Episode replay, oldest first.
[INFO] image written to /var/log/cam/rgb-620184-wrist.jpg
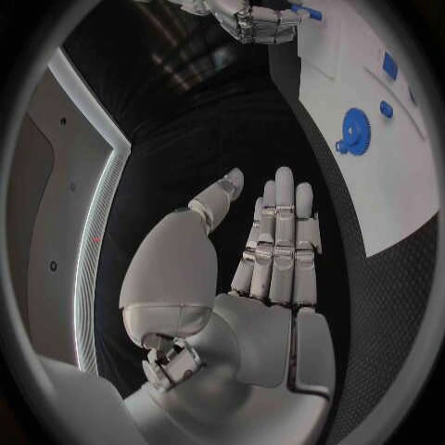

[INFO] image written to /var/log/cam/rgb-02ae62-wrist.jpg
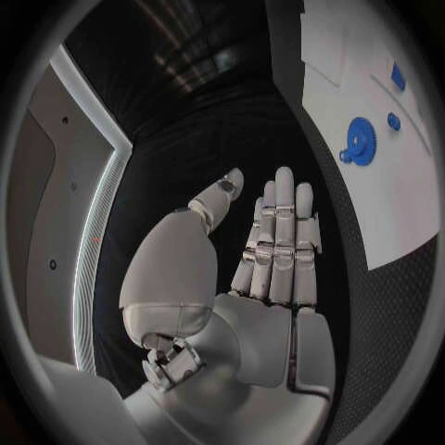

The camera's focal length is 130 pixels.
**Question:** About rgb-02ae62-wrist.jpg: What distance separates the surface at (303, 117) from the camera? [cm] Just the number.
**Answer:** 27.2

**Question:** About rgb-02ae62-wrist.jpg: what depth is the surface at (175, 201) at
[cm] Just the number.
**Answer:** 76.9

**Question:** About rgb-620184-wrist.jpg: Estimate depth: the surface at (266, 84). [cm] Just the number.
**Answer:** 71.3

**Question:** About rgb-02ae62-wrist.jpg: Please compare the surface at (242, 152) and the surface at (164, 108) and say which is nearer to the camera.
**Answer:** surface at (242, 152)

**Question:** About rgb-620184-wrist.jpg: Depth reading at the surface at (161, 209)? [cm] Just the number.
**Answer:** 79.8

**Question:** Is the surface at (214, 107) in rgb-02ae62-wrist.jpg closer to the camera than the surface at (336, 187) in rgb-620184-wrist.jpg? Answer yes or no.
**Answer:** no

